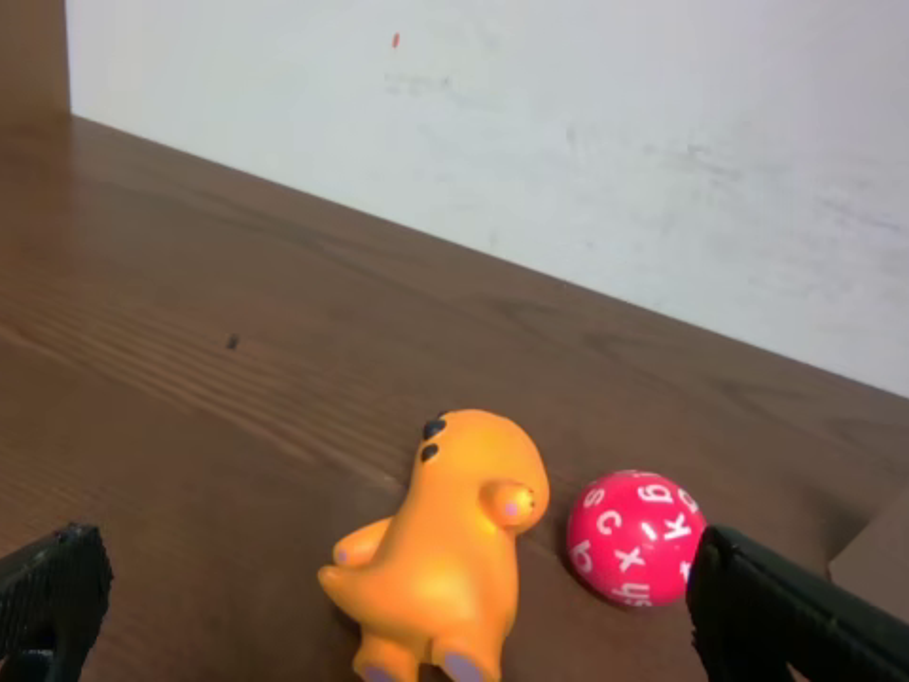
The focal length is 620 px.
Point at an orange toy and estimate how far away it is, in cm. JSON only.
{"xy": [419, 578], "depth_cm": 22.1}
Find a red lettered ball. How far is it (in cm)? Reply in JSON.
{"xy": [639, 523], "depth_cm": 28.2}
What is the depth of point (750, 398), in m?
0.501
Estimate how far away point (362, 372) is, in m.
0.415
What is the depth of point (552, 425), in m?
0.413
